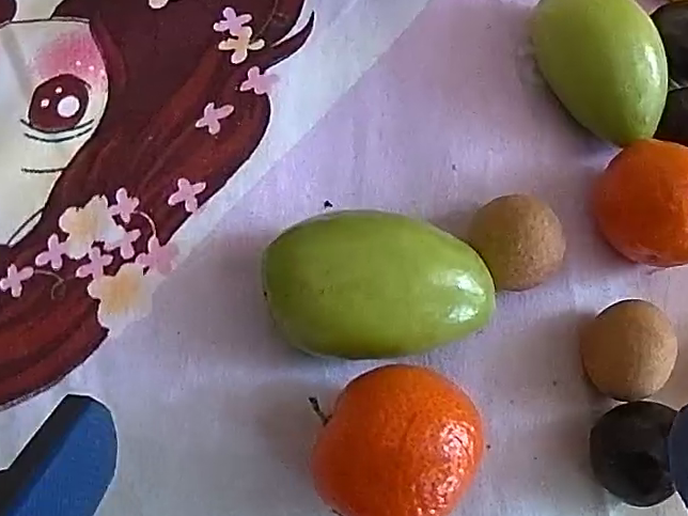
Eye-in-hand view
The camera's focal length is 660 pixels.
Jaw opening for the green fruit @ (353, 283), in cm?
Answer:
Something like 3.4 centimetres.
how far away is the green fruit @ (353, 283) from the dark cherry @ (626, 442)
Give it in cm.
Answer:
Straight line: 8.1 centimetres.
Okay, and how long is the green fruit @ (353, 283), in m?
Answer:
I'd put the green fruit @ (353, 283) at 0.054 metres.
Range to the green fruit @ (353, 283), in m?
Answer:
Somewhere near 0.146 metres.
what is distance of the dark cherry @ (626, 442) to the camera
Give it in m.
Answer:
Around 0.152 metres.
